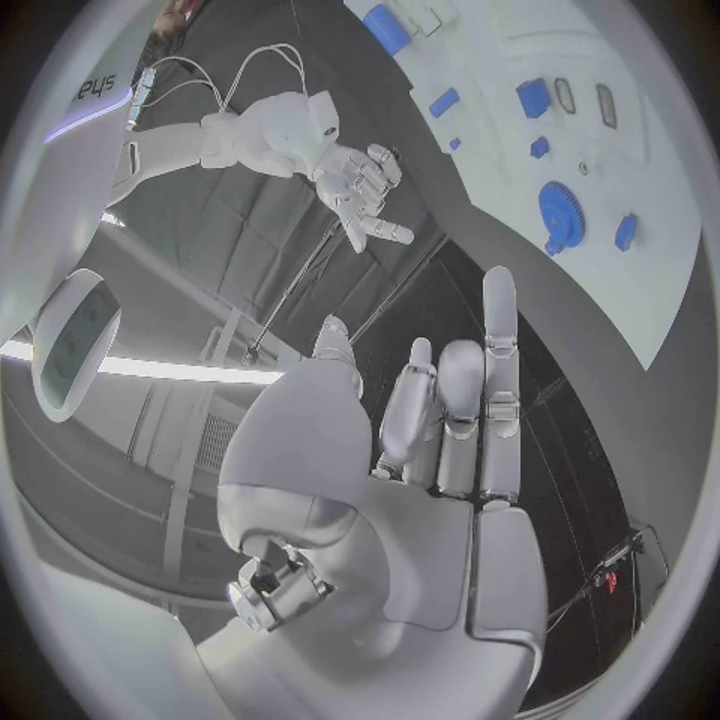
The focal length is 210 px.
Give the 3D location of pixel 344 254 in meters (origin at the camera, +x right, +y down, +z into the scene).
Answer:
(-0.122, -0.563, 1.271)

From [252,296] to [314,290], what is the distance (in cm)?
46.8

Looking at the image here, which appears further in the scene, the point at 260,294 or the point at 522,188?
the point at 260,294

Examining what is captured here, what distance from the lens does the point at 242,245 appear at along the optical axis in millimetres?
1145

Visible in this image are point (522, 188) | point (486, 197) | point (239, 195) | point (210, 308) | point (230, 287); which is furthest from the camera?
point (210, 308)

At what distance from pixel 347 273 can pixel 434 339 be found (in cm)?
71.4

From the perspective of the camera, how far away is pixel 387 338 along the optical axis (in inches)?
51.59

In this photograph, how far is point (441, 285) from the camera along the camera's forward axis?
1.005 m

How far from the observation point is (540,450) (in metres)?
0.493

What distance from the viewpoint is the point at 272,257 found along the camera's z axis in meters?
1.238

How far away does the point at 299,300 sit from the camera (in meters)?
1.410

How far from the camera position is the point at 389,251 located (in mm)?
1296

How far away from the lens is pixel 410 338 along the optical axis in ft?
3.714

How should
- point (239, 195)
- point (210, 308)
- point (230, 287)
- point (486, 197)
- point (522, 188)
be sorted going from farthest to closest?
1. point (210, 308)
2. point (230, 287)
3. point (239, 195)
4. point (486, 197)
5. point (522, 188)

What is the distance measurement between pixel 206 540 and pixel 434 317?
2.776 meters

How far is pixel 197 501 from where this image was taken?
161.6 cm

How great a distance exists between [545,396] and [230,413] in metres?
2.819

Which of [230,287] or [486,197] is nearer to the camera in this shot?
[486,197]

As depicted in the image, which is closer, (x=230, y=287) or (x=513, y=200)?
(x=513, y=200)

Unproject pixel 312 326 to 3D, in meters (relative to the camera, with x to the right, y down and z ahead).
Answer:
(-0.390, -0.219, 1.555)

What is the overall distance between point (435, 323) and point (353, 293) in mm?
670

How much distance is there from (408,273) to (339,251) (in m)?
0.506

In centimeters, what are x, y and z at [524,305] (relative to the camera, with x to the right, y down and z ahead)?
(37.6, -10.5, 38.2)
